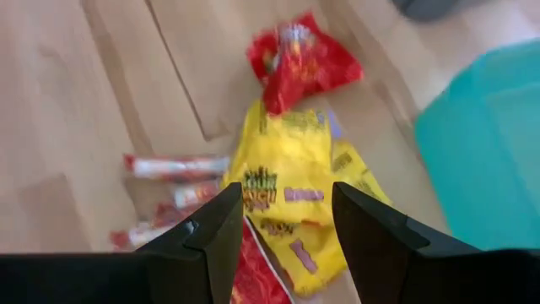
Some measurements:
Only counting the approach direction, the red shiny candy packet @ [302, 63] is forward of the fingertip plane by 0.088 metres.
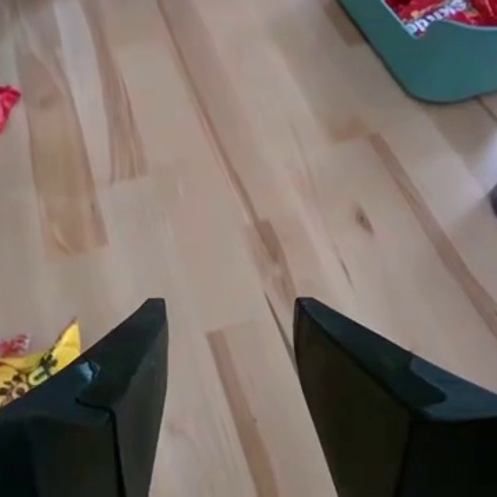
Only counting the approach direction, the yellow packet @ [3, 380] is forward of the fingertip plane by 0.108 metres.
